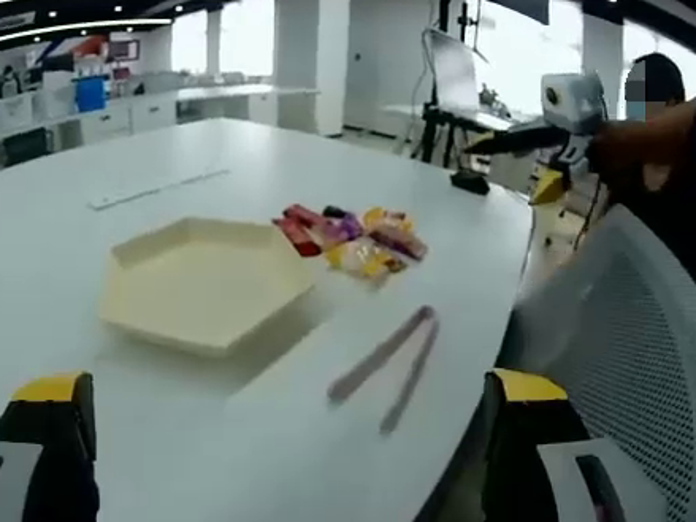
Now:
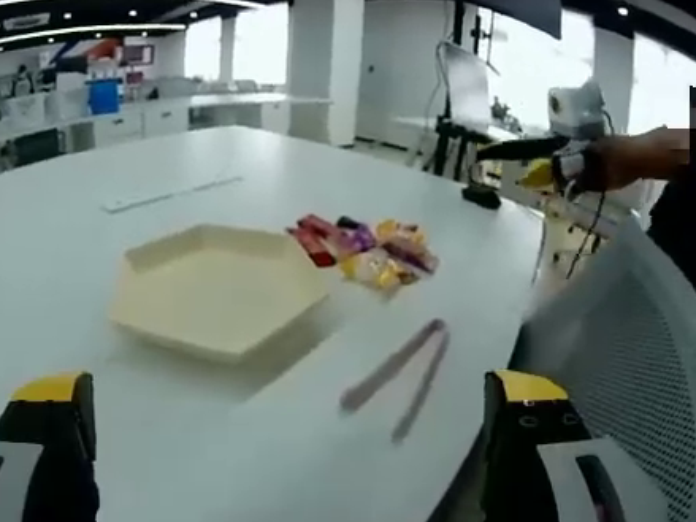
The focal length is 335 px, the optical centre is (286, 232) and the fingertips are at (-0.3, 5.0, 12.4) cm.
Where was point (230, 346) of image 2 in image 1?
[217, 340]
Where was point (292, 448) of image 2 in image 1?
[281, 441]
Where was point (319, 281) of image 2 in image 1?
[304, 271]
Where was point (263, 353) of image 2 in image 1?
[250, 345]
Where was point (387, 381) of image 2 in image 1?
[376, 370]
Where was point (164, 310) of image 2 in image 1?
[151, 305]
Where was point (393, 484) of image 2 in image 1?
[384, 476]
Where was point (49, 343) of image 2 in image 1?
[41, 342]
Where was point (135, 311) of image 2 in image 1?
[123, 307]
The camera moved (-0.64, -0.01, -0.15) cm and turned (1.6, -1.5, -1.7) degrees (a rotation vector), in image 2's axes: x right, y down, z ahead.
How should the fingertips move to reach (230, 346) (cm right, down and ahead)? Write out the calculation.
In image 1: (217, 340)
Lens distortion: small
Without the rotation = (217, 340) rotated by (-1.6, 1.5, 1.7) degrees = (222, 348)
Shift in x = 222 − 230 = -8 px, too small to triangulate
Estimated depth ≈ 26.4 cm
Right of the camera ≈ -4.7 cm
Down from the camera ≈ 9.5 cm
Offset = (right, down, depth) − fingertips = (-4.7, 9.5, 26.4) − (-0.3, 5.0, 12.4) = (-4.4, 4.5, 14.0) cm
Is that point where the fingertips would close? no
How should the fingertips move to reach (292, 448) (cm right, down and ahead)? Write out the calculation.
In image 1: (281, 441)
Lens distortion: too large to triangulate
Estimated depth ≈ 18.8 cm
Right of the camera ≈ 0.4 cm
Down from the camera ≈ 14.3 cm
Offset = (right, down, depth) − fingertips = (0.4, 14.3, 18.8) − (-0.3, 5.0, 12.4) = (0.7, 9.3, 6.4) cm
Is that point where the fingertips would close? no
